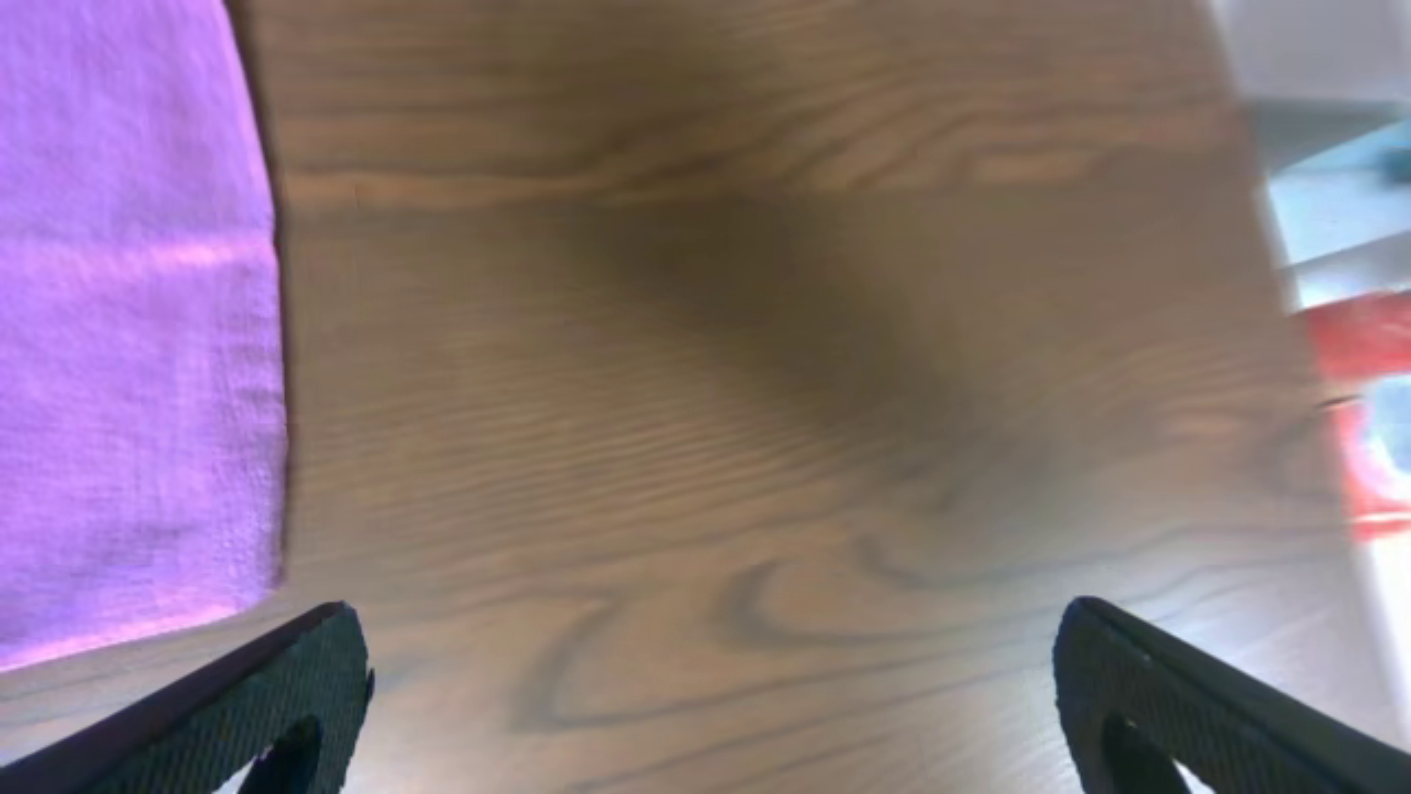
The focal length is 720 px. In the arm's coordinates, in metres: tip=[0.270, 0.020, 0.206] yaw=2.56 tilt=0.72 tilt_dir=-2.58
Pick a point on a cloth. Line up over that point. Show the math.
Cloth: pixel (139, 272)
Where the gripper would land: (516, 583)
Gap right in the picture ≈ -0.144 m
Gap up in the picture ≈ 0.112 m
Picture right, in the arm's axes = (cos(yaw), sin(yaw)) = (cos(2.56), sin(2.56)) = (-0.836, 0.549)
Picture up, in the arm's axes = (-sin(yaw), cos(yaw)) = (-0.549, -0.836)
Move = gap right × picture right + gap up × picture up = -0.144 × (-0.836, 0.549) + 0.112 × (-0.549, -0.836) = (0.059, -0.173) m
New position = tip + move = (0.270, 0.020) + (0.059, -0.173) = (0.329, -0.153) m
Distance to move = √(0.059² + (-0.173)²) = 0.183 m
Already lined up (within 0.02 m)? 0.183 ≥ 0.02, so no
